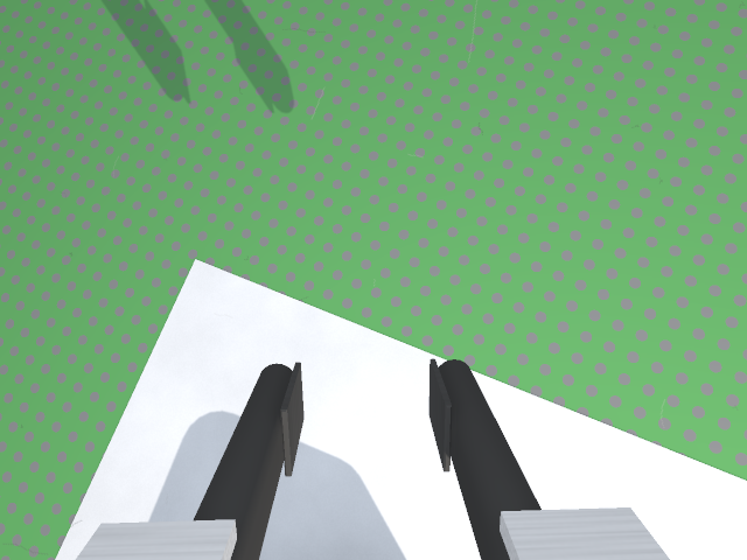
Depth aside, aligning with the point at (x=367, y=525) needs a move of zero centimetres right and ten centimetres down.
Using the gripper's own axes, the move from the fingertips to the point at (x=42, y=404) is seventeen centimetres left, six centimetres down and ten centimetres forward.
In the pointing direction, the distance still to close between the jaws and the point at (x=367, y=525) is six centimetres.
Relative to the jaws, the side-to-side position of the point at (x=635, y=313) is twelve centimetres right.
